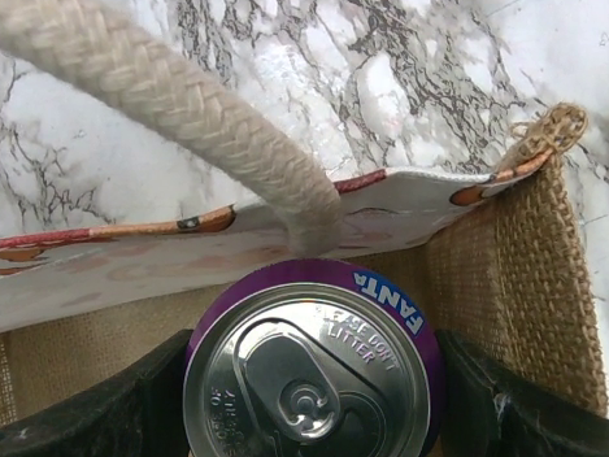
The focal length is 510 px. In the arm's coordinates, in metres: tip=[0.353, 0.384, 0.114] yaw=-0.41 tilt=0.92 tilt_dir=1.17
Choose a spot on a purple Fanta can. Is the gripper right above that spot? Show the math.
Purple Fanta can: at (307, 404)
Going straight down, the gripper lands at: (317, 339)
Offset right in the image ≈ -0.001 m
Offset up in the image ≈ -0.010 m
Image right, in the arm's axes = (cos(yaw), sin(yaw)) = (cos(-0.41), sin(-0.41)) = (0.917, -0.399)
Image up, in the arm's axes = (-sin(yaw), cos(yaw)) = (0.399, 0.917)
Move = offset right × image right + offset up × image up = -0.001 × (0.917, -0.399) + (-0.010) × (0.399, 0.917) = (-0.005, -0.009) m
Goal = tip + move = (0.353, 0.384) + (-0.005, -0.009) = (0.348, 0.375) m
Length of the move = √((-0.005)² + (-0.009)²) = 0.010 m
Lined up (within 0.02 m)? 0.010 < 0.02, so yes
